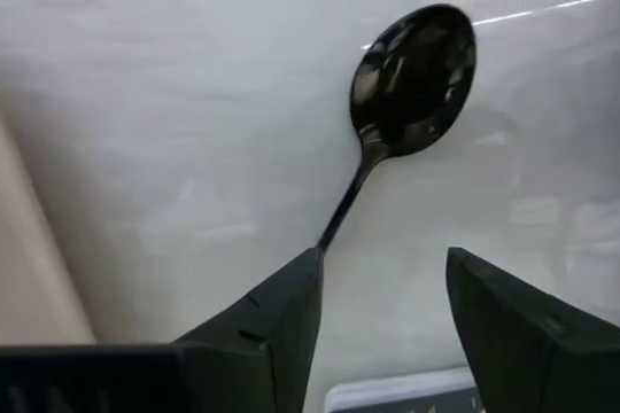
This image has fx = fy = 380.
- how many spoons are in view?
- There is one spoon in view.
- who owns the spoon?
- can't tell from the photo
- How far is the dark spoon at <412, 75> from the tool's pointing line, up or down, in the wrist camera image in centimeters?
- In tool coordinates, the vertical delta from the gripper's pointing axis to the dark spoon at <412, 75> is 5.3 cm up.
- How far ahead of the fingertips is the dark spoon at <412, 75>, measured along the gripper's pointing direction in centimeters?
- In the gripper's forward direction, the gap from the tips to the dark spoon at <412, 75> measures 3.8 cm.
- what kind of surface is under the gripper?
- a shiny, pale grey-white surface
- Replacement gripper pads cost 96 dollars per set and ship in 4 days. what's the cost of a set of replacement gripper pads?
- A set of replacement gripper pads costs 96 dollars.
